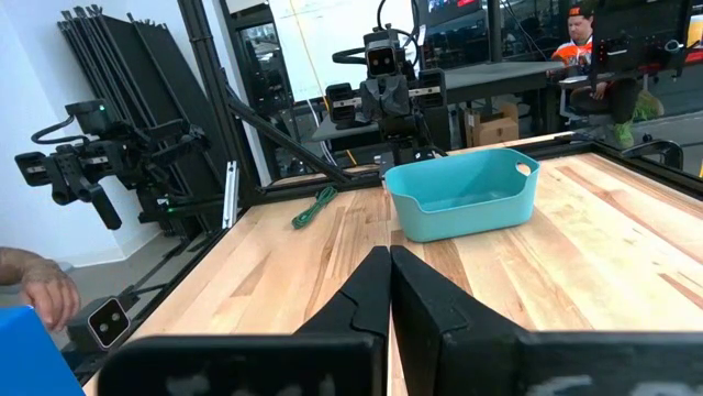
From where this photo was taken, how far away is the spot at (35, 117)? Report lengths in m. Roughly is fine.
approximately 2.30 m
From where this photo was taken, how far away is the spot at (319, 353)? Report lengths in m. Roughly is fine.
approximately 0.03 m
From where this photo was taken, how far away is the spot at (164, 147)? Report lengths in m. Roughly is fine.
approximately 0.92 m
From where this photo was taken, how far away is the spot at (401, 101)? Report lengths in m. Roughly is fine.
approximately 0.51 m
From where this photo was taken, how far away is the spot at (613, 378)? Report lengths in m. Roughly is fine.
approximately 0.04 m
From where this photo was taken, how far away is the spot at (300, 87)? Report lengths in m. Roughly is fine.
approximately 3.10 m
